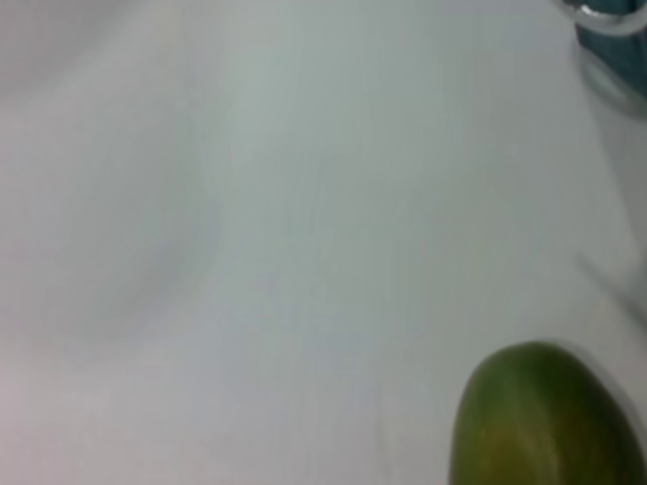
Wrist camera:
- sensor-to-point at (120,24) distance (centimetres): 21.3
- the point at (345,96) camera range (centimetres): 20.7
- distance between the point at (345,96) and the point at (120,24) (centimetres): 5.6
- the point at (173,199) depth estimate (centimetres): 20.4
- d(the point at (308,366), the point at (232,108)) (centimetres): 6.2
